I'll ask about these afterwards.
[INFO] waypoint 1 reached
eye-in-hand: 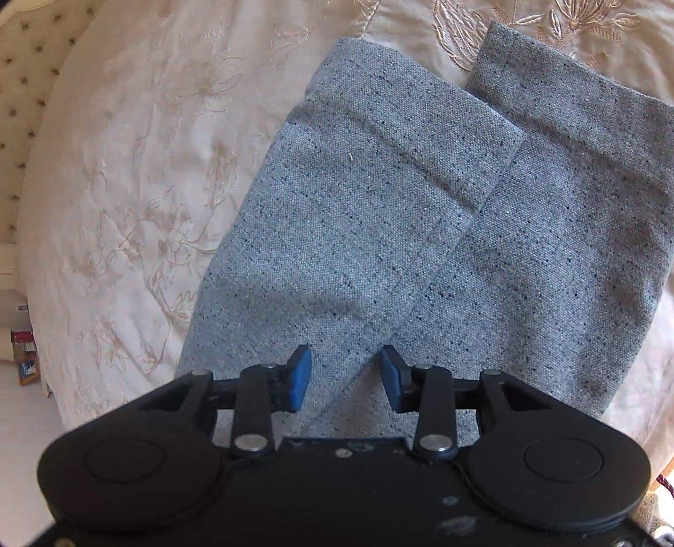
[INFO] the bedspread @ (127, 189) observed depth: 319 mm
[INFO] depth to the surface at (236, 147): 224 mm
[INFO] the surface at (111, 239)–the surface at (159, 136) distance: 155 mm
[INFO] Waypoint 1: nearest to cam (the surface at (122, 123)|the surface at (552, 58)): the surface at (552, 58)
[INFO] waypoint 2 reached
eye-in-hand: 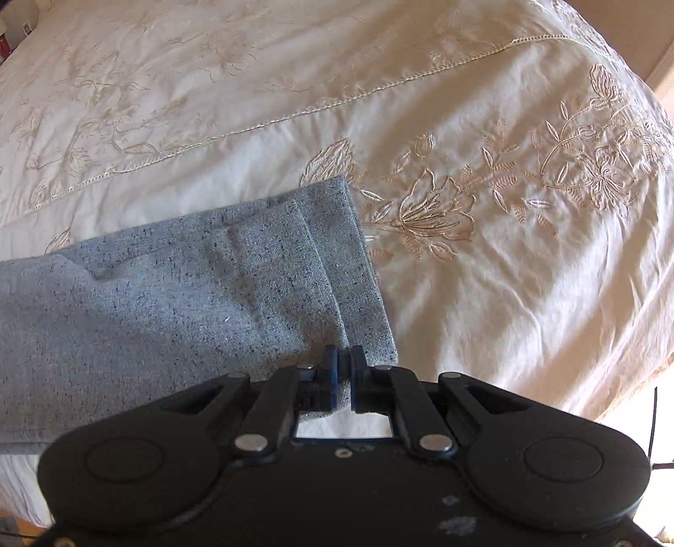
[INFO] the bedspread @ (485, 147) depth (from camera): 204 mm
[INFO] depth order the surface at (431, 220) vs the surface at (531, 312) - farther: the surface at (431, 220)
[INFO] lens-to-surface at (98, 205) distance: 221 mm
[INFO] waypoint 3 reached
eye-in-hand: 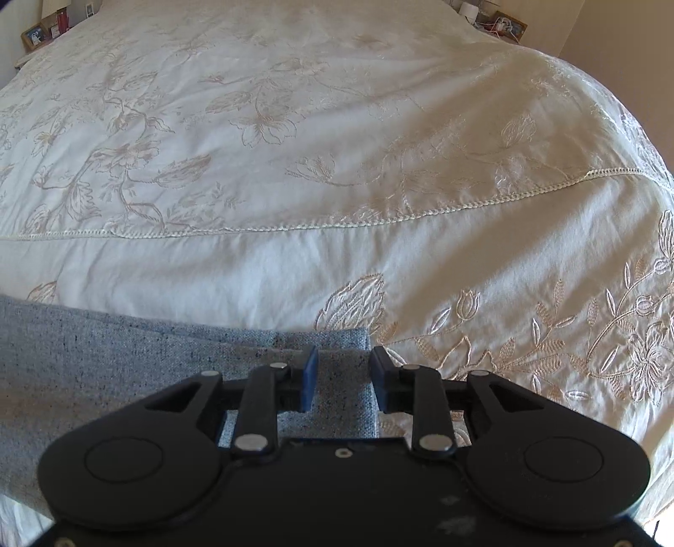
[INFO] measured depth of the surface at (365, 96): 352 mm
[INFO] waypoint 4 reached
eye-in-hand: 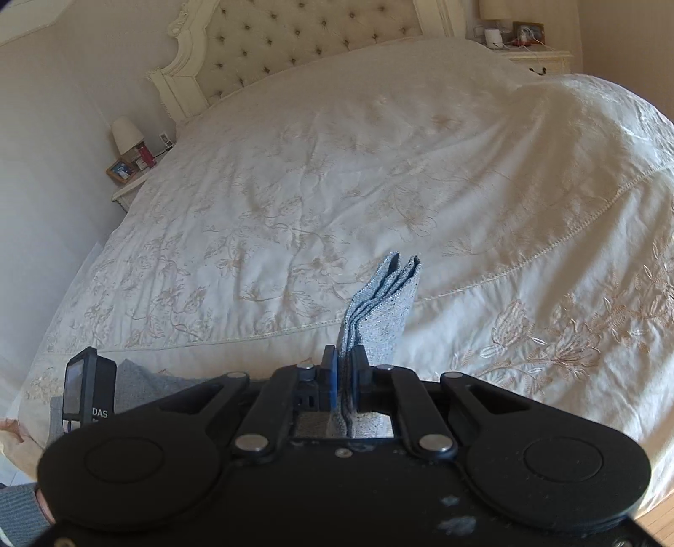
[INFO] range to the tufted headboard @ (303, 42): 1444 mm
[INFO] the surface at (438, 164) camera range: 574 mm
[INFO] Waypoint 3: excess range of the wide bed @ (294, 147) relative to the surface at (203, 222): 64 mm
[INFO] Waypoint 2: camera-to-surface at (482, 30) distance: 227 mm
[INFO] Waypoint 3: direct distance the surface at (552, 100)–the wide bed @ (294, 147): 297 mm
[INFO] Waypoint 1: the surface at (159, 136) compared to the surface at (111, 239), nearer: the surface at (159, 136)
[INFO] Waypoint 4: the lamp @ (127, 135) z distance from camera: 1639 mm
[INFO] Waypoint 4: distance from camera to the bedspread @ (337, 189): 635 mm
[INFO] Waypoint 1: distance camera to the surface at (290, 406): 98 mm
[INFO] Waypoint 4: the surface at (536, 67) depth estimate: 1188 mm
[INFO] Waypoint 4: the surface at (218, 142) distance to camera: 1210 mm
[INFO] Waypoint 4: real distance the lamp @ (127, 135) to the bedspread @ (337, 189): 1980 mm
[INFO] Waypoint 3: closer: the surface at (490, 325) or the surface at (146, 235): the surface at (490, 325)
